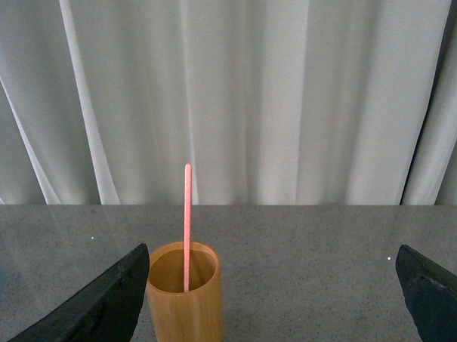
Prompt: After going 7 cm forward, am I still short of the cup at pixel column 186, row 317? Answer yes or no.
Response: yes

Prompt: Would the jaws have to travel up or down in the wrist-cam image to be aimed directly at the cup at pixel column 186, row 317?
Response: down

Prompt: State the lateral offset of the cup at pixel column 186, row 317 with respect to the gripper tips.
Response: 6.3 cm to the left

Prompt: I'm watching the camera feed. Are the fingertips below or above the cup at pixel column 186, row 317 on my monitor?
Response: above

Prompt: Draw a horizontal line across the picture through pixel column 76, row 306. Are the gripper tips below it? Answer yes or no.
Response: no

